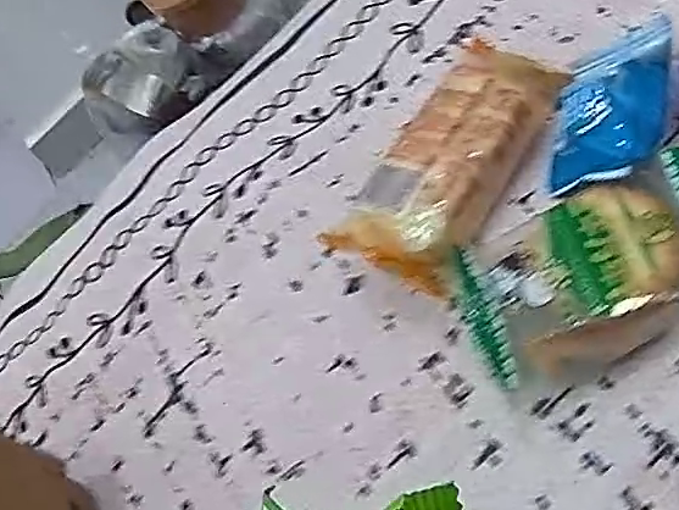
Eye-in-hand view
To place the blue packet at the orange cracker pack at (463,160), which direction across the image would it travel, left or right?
Left.
From the camera's view, to reach the green biscuit pack at (597,270), which way must the orange cracker pack at (463,160) travel horizontally?
Right.
Is the orange cracker pack at (463,160) too wide for the robot's fingers, which open to 20 mm? Write 1 for yes and 0 for no.
1
To put the green biscuit pack at (597,270) at the blue packet, which way in the frame must it move? Answer with up or down.
Up.
